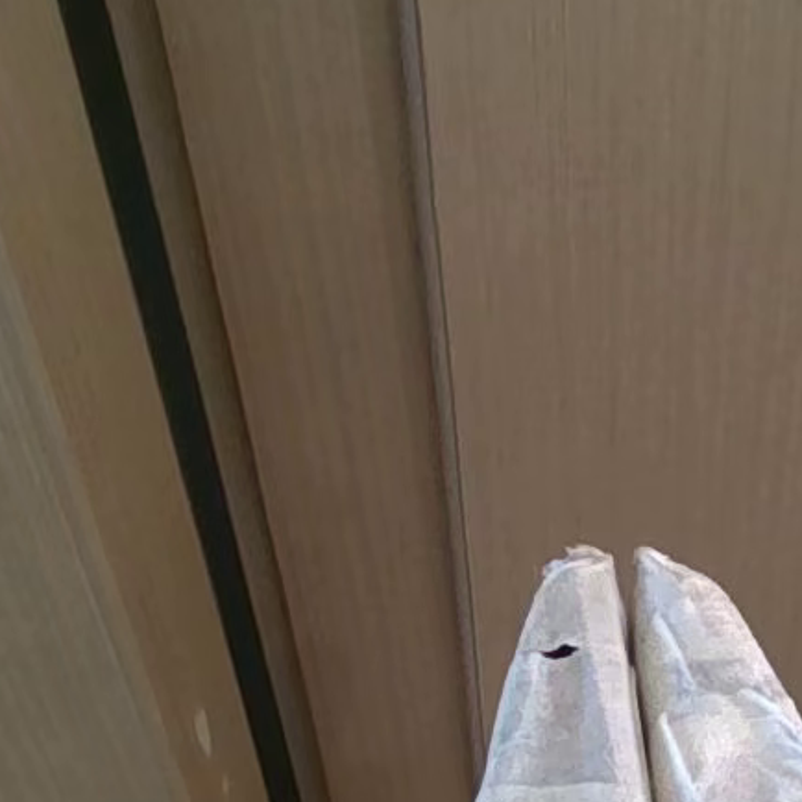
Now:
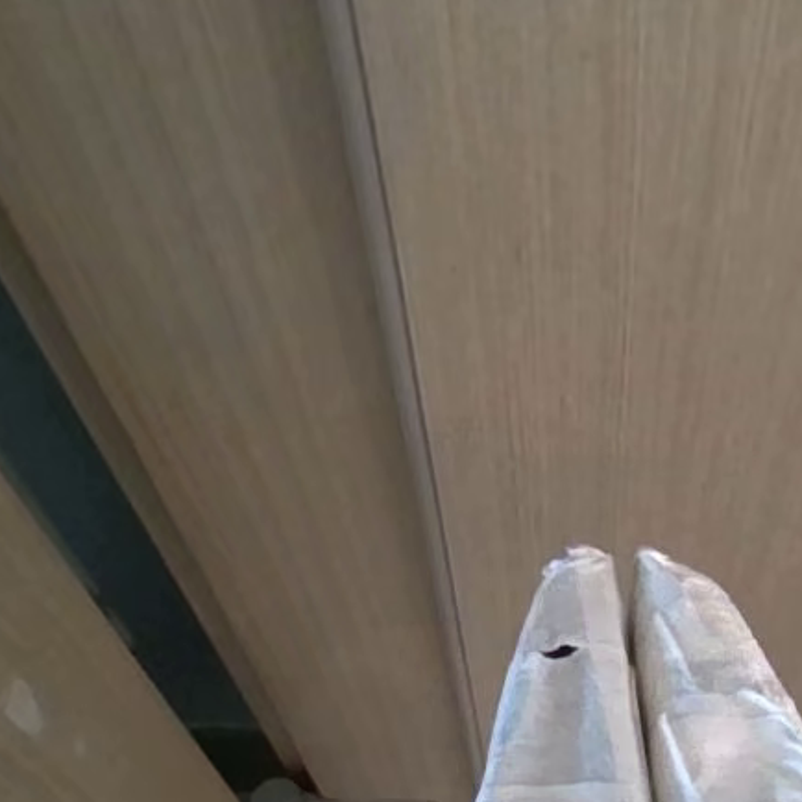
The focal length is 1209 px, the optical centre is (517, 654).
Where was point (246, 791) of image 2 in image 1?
out of view
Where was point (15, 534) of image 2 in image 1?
[213, 623]
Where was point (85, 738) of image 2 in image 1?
[229, 785]
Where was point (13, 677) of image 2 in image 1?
[202, 707]
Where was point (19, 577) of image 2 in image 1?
[212, 649]
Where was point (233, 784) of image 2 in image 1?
out of view
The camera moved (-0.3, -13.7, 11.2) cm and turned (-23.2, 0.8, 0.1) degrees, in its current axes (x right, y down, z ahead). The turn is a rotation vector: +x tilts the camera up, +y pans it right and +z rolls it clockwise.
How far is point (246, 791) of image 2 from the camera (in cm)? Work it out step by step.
Match in image 1: out of view, so can't triangulate
Depth ≈ 40.3 cm
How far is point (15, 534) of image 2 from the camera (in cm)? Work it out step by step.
Match in image 1: (213, 623)
Lens distortion: small
With the camera's turn undone = (213, 623) rotated by (23.2, -0.8, -0.1) degrees = (163, 98)
Parallax in y = 98 - 534 = -436 px
Pixels from centre = 98 - 654 = -556 px
Depth = (focal length × move down - pixels from centre × move ahead) / parallax = (1209 × (-13.7) - (-556) × 11.2) / (-436) = (-16563.3 - (-6227.2)) / (-436) = -10336.1 / (-436) = 23.7 cm
